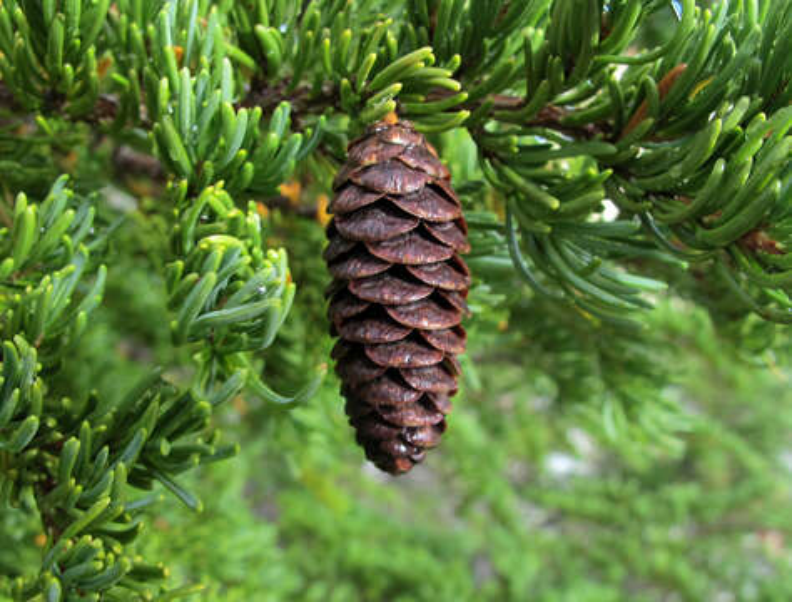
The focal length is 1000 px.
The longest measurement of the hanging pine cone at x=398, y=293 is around 5.4cm.
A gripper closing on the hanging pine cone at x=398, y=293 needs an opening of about 2.1cm.
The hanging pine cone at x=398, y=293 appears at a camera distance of 15.2cm.
